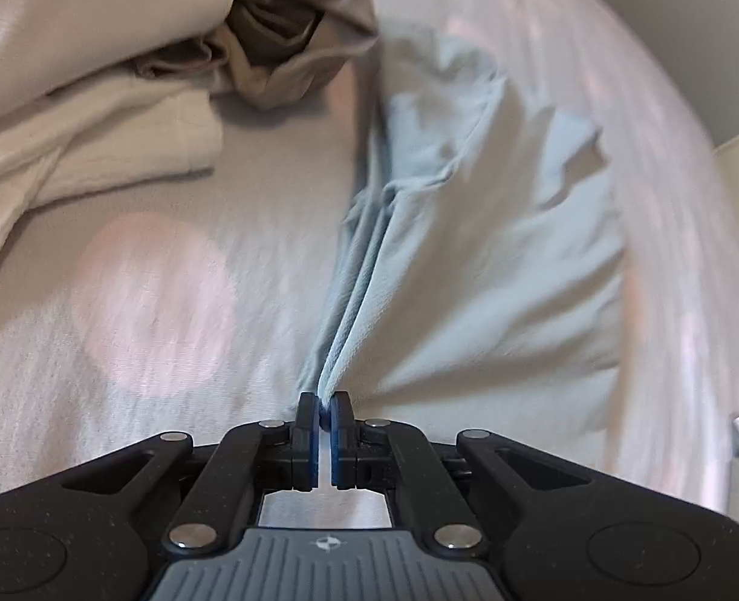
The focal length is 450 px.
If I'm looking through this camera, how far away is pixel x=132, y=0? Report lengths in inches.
I'd say 5.1 in.
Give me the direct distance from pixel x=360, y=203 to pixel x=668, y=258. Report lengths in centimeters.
It comes to 44.6 cm.
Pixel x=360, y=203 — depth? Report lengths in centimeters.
21.9 cm.
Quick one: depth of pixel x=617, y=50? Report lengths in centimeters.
It's 70.6 cm away.
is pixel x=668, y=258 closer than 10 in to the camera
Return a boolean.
False
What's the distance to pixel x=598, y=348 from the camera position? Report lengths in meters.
0.235 m.
